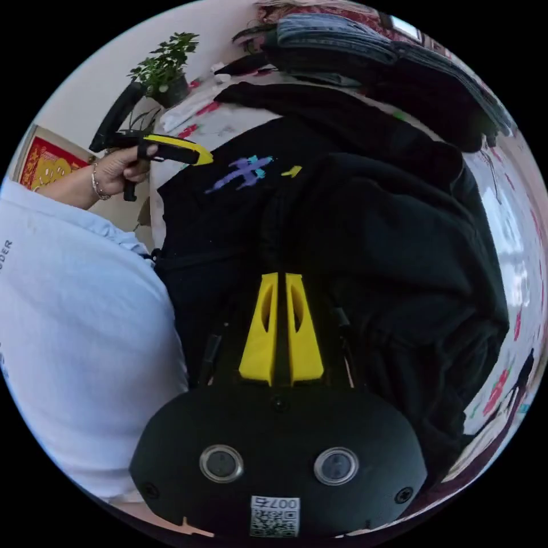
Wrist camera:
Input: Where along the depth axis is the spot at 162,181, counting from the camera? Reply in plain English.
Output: Maybe 18.9 cm.
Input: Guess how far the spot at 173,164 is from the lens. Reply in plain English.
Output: About 19.6 cm from the camera.
